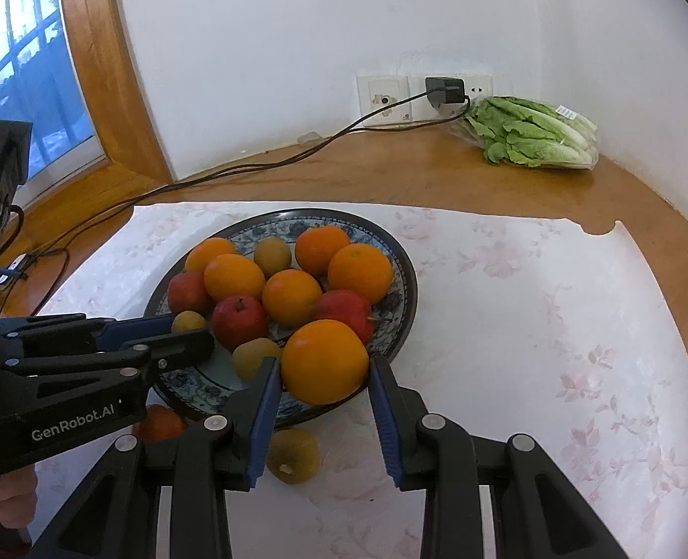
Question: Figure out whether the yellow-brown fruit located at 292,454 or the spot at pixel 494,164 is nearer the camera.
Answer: the yellow-brown fruit located at 292,454

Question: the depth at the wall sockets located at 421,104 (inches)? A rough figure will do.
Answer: roughly 18 inches

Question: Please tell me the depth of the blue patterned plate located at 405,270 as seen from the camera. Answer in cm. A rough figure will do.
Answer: roughly 18 centimetres

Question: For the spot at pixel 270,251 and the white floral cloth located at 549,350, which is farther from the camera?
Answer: the spot at pixel 270,251

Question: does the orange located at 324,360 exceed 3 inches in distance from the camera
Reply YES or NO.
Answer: YES

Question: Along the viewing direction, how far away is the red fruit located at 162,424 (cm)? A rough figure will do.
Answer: roughly 11 centimetres

